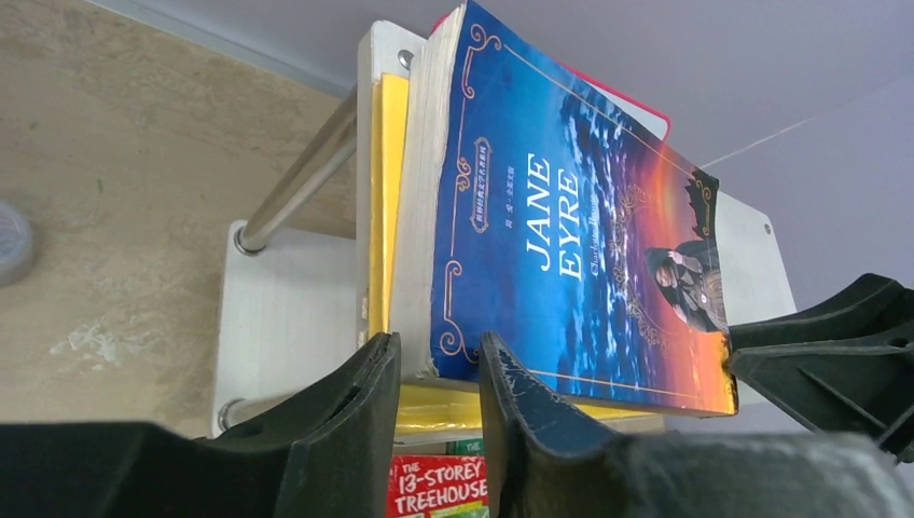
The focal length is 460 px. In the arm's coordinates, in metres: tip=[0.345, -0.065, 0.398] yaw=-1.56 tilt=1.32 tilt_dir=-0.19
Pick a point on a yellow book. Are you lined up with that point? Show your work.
Yellow book: pixel (439, 410)
Spot straight below the gripper: (439, 341)
Offset right in the image ≈ 0.017 m
Offset up in the image ≈ -0.017 m
Image right, in the arm's axes = (cos(yaw), sin(yaw)) = (cos(-1.56), sin(-1.56)) = (0.011, -1.000)
Image up, in the arm's axes = (-sin(yaw), cos(yaw)) = (1.000, 0.011)
Move = offset right · image right + offset up · image up = 0.017 · (0.011, -1.000) + (-0.017) · (1.000, 0.011) = (-0.017, -0.017) m
Target = tip + move = (0.345, -0.065) + (-0.017, -0.017) = (0.328, -0.082) m
Distance to move = √((-0.017)² + (-0.017)²) = 0.024 m
Lined up (within 0.02 m)? 0.024 ≥ 0.02, so no
